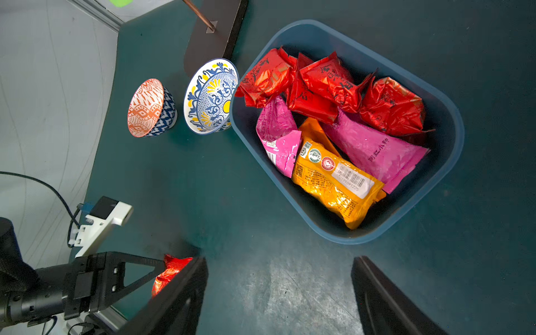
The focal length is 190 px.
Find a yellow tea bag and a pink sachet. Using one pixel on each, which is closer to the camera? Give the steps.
Yellow tea bag: at (347, 190), depth ≈ 19.3 cm
Pink sachet: at (280, 135), depth ≈ 24.8 cm
Comparison: 19.3 < 24.8
Answer: yellow tea bag
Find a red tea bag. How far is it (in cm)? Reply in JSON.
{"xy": [326, 78], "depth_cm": 21.4}
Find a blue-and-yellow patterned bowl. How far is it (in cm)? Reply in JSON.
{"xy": [215, 80], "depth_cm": 34.1}
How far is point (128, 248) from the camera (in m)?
0.419
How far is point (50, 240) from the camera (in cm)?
52.5
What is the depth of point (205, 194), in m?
0.351
